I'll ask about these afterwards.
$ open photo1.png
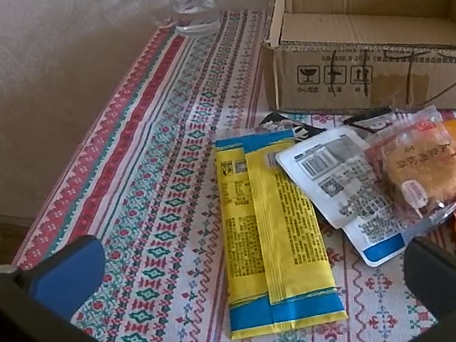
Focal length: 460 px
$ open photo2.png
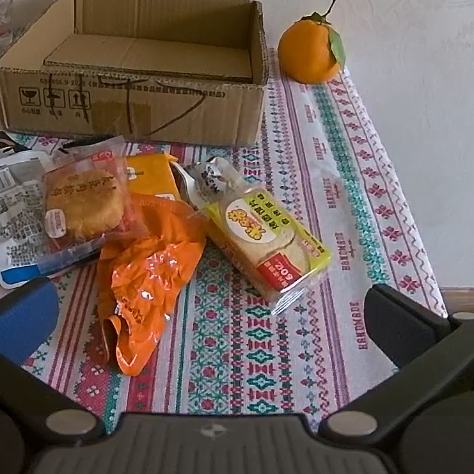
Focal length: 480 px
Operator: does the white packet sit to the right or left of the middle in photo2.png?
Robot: left
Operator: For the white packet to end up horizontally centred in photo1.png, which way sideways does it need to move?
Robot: left
